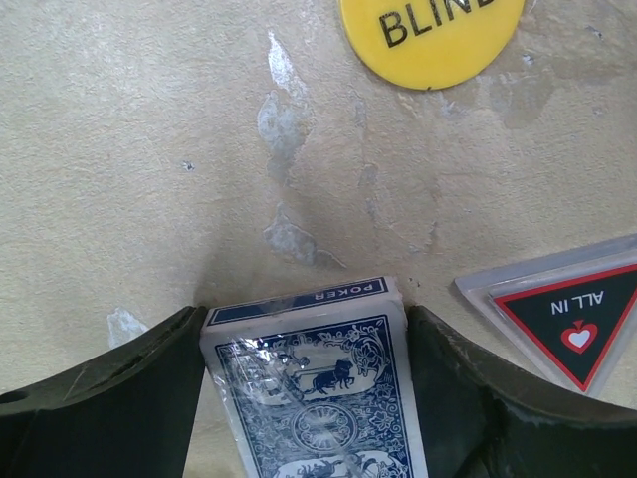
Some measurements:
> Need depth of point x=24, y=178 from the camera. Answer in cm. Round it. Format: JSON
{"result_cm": 14}
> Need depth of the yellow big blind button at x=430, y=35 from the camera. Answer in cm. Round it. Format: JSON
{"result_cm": 12}
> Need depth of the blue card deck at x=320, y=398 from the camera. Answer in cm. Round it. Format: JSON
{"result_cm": 14}
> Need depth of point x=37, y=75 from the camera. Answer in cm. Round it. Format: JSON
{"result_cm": 13}
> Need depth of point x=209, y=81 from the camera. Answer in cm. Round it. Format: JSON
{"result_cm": 13}
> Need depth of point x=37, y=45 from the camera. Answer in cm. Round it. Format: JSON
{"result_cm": 13}
